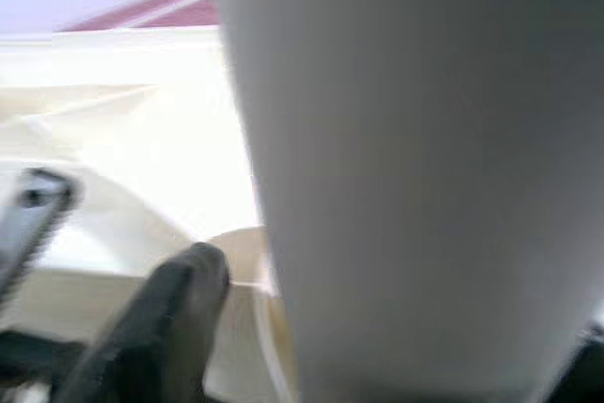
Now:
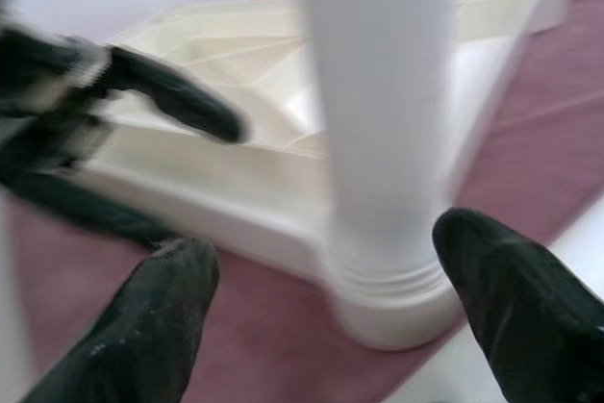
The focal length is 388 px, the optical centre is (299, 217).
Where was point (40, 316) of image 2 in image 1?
out of view
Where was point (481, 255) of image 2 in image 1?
on the gripper
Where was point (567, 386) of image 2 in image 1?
on the gripper
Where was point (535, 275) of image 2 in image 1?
on the gripper
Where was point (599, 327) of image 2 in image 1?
on the gripper
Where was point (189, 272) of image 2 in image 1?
on the gripper
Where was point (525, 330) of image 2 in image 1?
on the gripper
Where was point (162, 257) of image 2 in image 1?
on the gripper
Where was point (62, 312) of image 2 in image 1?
out of view
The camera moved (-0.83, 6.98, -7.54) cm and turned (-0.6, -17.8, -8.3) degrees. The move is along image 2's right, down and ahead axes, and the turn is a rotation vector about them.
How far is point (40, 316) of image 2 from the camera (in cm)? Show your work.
Same point in image 1: out of view, so can't triangulate
Depth by eye ≈ 20.1 cm
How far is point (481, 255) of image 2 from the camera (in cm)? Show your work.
Same point in image 1: it moves with the camera, so can't triangulate
Depth by eye ≈ 8.1 cm
